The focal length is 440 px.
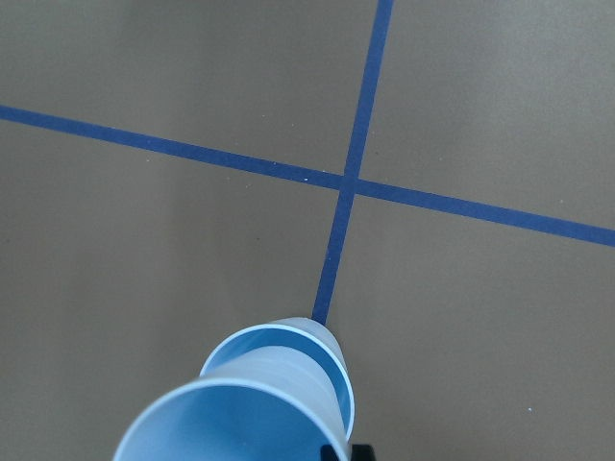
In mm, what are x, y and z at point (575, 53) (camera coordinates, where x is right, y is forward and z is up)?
(167, 276, 110)

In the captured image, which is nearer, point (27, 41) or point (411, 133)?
point (411, 133)

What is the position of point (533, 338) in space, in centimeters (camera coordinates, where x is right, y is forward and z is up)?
(14.1, 27.5, -6.8)

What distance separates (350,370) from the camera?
28.9 cm

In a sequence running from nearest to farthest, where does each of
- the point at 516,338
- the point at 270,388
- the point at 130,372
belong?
1. the point at 270,388
2. the point at 516,338
3. the point at 130,372

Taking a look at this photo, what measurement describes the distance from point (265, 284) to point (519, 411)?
178mm

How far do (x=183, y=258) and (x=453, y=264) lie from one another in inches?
7.06

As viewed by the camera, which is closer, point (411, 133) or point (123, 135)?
point (411, 133)

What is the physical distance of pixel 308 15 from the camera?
0.975 feet

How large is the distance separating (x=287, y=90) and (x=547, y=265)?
20.1cm

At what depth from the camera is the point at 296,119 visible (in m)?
0.297

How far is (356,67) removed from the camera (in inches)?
11.53

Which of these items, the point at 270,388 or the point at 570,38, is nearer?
the point at 270,388

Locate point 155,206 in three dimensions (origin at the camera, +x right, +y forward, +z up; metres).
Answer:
(-0.106, 0.307, 0.016)

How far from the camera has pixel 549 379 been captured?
274mm

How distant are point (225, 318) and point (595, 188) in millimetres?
250

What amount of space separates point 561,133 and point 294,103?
170mm

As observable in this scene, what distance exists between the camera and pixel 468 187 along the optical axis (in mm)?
282

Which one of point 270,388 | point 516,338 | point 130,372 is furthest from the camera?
point 130,372

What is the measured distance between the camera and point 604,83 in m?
0.273

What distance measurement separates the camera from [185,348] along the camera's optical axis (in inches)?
11.90

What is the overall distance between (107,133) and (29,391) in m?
0.193

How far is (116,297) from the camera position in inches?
12.18
